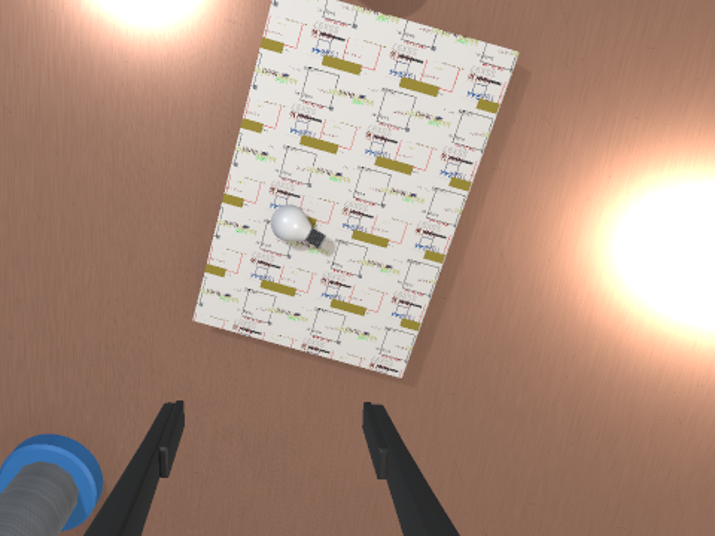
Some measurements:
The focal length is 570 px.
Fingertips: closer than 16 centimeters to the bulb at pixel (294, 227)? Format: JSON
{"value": false}
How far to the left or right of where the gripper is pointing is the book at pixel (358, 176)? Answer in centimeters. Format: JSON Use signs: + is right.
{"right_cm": 6.0}
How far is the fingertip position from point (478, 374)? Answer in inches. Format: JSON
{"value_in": 15.5}
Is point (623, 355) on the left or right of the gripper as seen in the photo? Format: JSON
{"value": "right"}
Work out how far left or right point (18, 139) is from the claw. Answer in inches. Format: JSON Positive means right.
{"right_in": -7.9}
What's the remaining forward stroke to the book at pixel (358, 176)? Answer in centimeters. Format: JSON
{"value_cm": 30.1}
